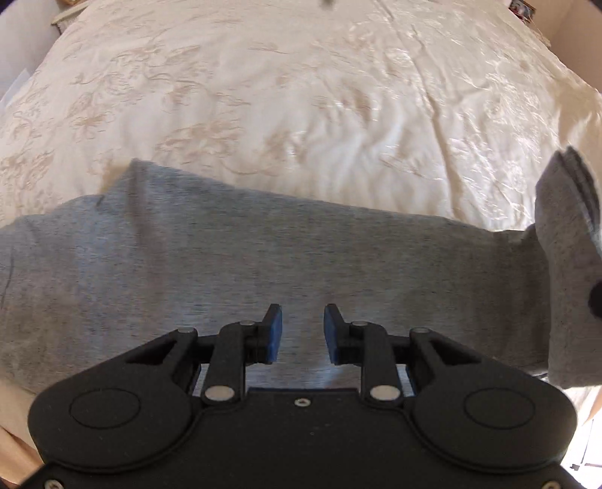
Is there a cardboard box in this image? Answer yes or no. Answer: no
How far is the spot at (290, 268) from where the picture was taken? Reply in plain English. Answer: 22.9 cm or so.
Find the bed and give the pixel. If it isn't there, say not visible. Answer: (301, 112)
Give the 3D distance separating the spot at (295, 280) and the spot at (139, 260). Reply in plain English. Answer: ~14.4 cm
